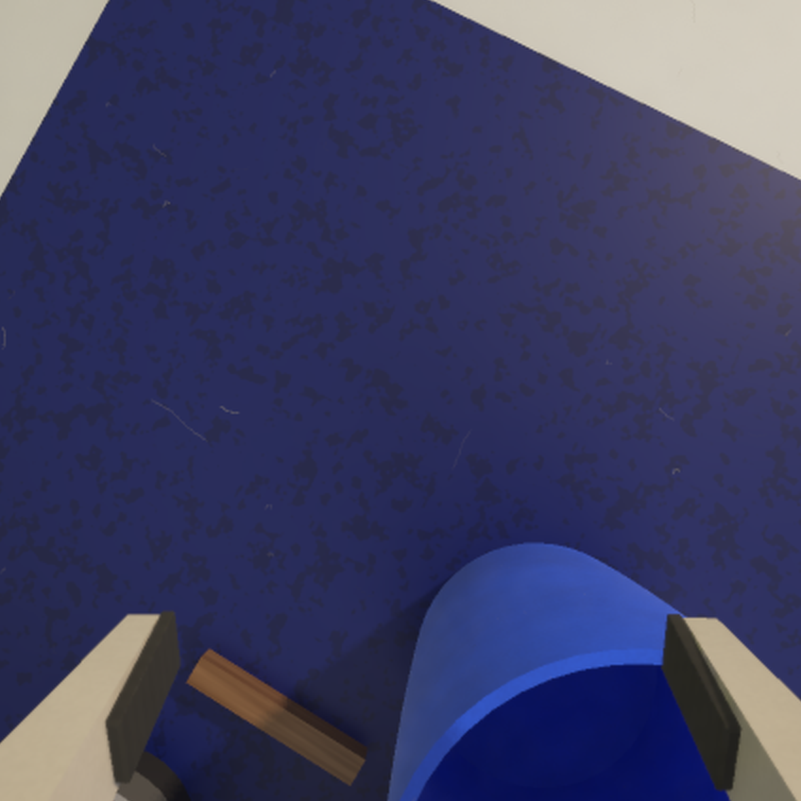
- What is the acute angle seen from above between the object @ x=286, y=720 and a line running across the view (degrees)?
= 30
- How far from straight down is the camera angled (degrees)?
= 3
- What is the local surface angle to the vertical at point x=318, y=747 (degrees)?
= 89
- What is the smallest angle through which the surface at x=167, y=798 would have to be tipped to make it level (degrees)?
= 89
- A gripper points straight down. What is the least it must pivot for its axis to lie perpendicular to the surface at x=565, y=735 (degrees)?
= 0
